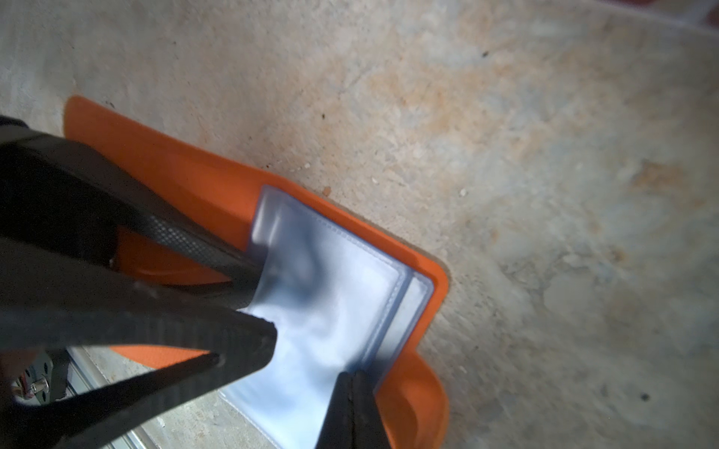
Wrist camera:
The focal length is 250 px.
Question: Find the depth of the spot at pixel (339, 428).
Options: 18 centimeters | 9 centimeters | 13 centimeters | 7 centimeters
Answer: 7 centimeters

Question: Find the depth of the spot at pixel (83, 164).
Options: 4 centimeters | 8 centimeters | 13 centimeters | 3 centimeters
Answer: 8 centimeters

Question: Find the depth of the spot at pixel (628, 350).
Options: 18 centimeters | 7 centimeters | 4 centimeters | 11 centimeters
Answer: 7 centimeters

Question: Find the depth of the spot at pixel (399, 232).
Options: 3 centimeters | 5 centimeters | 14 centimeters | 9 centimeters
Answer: 9 centimeters

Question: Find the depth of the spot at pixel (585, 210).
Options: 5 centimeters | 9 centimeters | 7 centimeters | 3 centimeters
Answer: 7 centimeters

